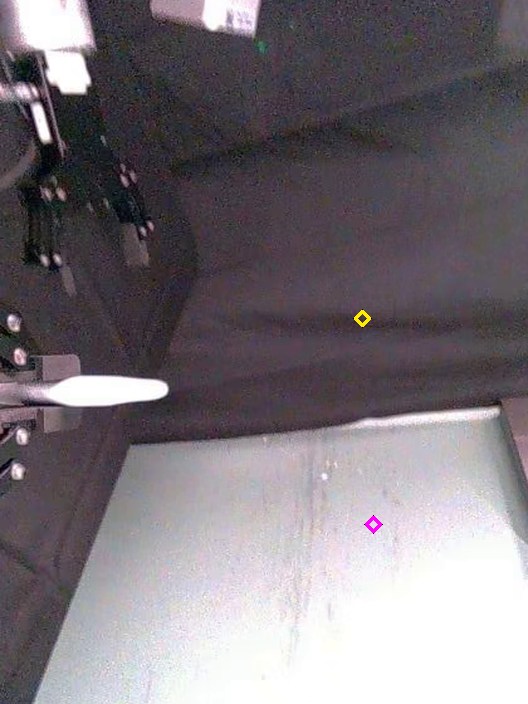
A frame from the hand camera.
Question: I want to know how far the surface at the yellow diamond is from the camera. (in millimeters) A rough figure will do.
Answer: Roughly 856 mm

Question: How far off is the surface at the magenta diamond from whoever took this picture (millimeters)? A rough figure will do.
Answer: Roughly 755 mm

